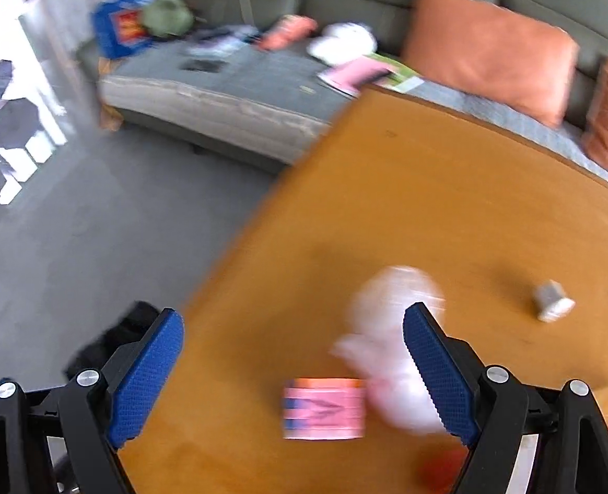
Distance of the spot at (x=47, y=255) from the lens?
Answer:
About 116.0 centimeters
Estimate the distance from the camera to the spot at (x=117, y=87).
Answer:
About 110.2 centimeters
Need depth of the spot at (x=488, y=16) from the camera.
Answer:
About 66.5 centimeters
From this vantage point, how far off is the spot at (x=359, y=423)?
Answer:
About 19.9 centimeters
depth from camera for the spot at (x=316, y=472)
Answer:
About 18.2 centimeters
Of the spot at (x=317, y=146) and the spot at (x=173, y=5), which sits deeper in the scene?
Answer:
The spot at (x=173, y=5)
